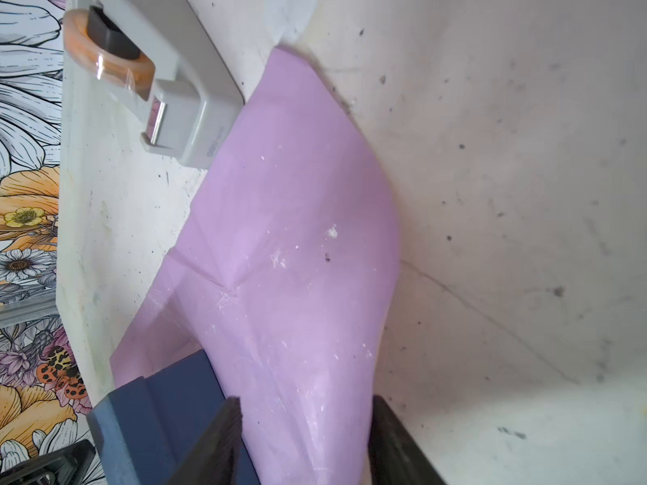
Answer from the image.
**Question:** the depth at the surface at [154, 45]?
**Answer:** 13.9cm

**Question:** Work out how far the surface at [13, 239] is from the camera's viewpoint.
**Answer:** 52.1cm

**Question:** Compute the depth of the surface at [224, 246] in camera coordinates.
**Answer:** 18.7cm

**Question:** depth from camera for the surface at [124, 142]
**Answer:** 26.1cm

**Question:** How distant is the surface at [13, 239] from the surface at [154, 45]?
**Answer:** 68.5cm

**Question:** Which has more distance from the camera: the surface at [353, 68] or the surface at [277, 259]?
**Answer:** the surface at [277, 259]

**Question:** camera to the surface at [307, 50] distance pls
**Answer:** 12.8cm

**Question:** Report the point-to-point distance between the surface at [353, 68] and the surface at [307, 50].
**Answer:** 2.6cm

